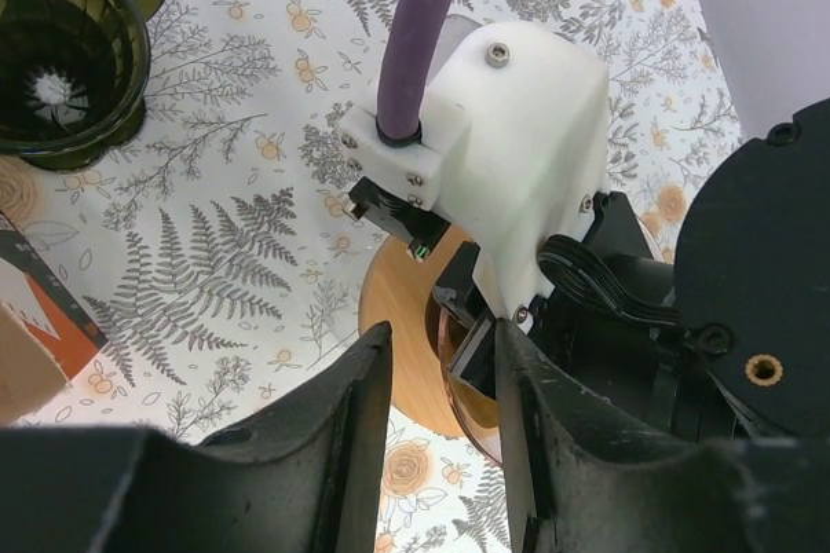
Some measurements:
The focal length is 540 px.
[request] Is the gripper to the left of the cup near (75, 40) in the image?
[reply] no
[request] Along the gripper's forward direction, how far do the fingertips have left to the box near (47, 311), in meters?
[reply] Looks like 0.068 meters.
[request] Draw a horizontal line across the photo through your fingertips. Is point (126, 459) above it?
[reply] No.
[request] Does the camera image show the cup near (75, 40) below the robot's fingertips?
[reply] No.
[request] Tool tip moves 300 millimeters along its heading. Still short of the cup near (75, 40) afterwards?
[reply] no
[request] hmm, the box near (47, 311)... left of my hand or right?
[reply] Looks like left.
